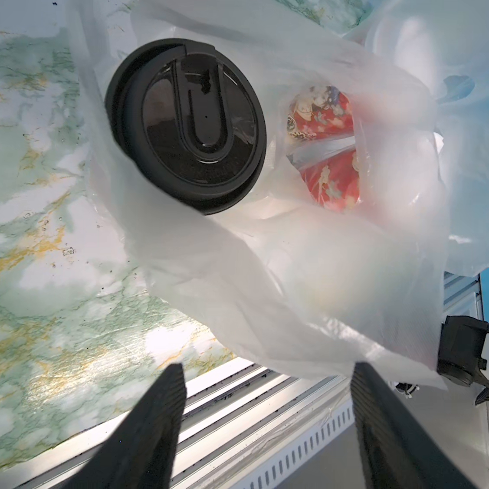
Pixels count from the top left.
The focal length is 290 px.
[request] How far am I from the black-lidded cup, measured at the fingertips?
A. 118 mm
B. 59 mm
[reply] A.
